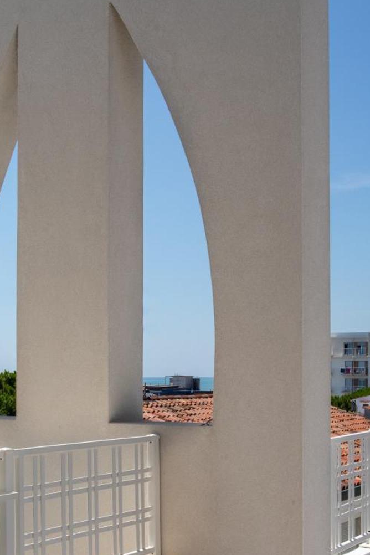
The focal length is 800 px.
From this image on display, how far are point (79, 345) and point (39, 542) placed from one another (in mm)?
1349

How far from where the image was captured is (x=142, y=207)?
4909 millimetres

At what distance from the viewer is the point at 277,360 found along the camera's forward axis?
401cm

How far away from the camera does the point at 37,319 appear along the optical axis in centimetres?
495

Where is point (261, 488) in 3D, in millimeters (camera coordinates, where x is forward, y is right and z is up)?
(3985, 390, -1075)

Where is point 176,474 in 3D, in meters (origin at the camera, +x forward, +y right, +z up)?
(4.33, -0.04, -1.09)

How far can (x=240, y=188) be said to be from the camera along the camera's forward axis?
4.22 meters

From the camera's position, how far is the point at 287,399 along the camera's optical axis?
13.0 feet

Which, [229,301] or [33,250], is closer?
[229,301]

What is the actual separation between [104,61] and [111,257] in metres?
1.15

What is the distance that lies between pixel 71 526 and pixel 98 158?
2.14m

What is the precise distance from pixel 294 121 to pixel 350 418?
8971 millimetres

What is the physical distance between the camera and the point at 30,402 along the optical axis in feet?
16.2

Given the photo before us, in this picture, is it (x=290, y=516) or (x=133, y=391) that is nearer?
(x=290, y=516)

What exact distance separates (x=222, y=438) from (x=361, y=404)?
82.3ft

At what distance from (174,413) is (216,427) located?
14.4 ft

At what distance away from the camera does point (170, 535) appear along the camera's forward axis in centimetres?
433

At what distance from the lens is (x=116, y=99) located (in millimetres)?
4834

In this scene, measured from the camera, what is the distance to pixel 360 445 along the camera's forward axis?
4982 millimetres

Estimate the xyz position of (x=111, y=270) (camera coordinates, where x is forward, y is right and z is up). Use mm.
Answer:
(4669, -427, 40)
